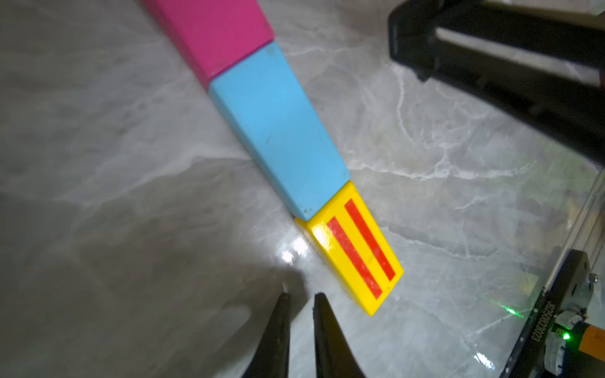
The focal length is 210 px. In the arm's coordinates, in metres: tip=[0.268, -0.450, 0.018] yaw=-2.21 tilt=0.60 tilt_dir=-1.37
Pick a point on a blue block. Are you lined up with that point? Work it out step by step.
Blue block: pixel (257, 95)
Spot straight below the gripper: (295, 299)
Offset right in the image ≈ -0.022 m
Offset up in the image ≈ 0.081 m
Image right, in the arm's axes = (cos(yaw), sin(yaw)) = (cos(-2.21), sin(-2.21)) = (-0.597, -0.803)
Image up, in the arm's axes = (-sin(yaw), cos(yaw)) = (0.803, -0.597)
Move = offset right × image right + offset up × image up = -0.022 × (-0.597, -0.803) + 0.081 × (0.803, -0.597) = (0.078, -0.031) m
Goal = tip + move = (0.268, -0.450) + (0.078, -0.031) = (0.346, -0.481) m
Distance to move = √(0.078² + (-0.031)²) = 0.084 m
Lined up (within 0.02 m)? 0.084 ≥ 0.02, so no
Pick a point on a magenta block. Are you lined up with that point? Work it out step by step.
Magenta block: pixel (217, 30)
Spot straight below the gripper: (295, 299)
Offset right in the image ≈ -0.034 m
Offset up in the image ≈ 0.098 m
Image right, in the arm's axes = (cos(yaw), sin(yaw)) = (cos(-2.21), sin(-2.21)) = (-0.597, -0.803)
Image up, in the arm's axes = (-sin(yaw), cos(yaw)) = (0.803, -0.597)
Move = offset right × image right + offset up × image up = -0.034 × (-0.597, -0.803) + 0.098 × (0.803, -0.597) = (0.099, -0.031) m
Goal = tip + move = (0.268, -0.450) + (0.099, -0.031) = (0.367, -0.481) m
Distance to move = √(0.099² + (-0.031)²) = 0.104 m
Lined up (within 0.02 m)? 0.104 ≥ 0.02, so no
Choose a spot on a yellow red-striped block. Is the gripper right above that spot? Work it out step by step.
Yellow red-striped block: pixel (343, 230)
Spot straight below the gripper: (295, 299)
Offset right in the image ≈ 0.016 m
Offset up in the image ≈ 0.033 m
Image right, in the arm's axes = (cos(yaw), sin(yaw)) = (cos(-2.21), sin(-2.21)) = (-0.597, -0.803)
Image up, in the arm's axes = (-sin(yaw), cos(yaw)) = (0.803, -0.597)
Move = offset right × image right + offset up × image up = 0.016 × (-0.597, -0.803) + 0.033 × (0.803, -0.597) = (0.017, -0.033) m
Goal = tip + move = (0.268, -0.450) + (0.017, -0.033) = (0.285, -0.483) m
Distance to move = √(0.017² + (-0.033)²) = 0.037 m
Lined up (within 0.02 m)? 0.037 ≥ 0.02, so no
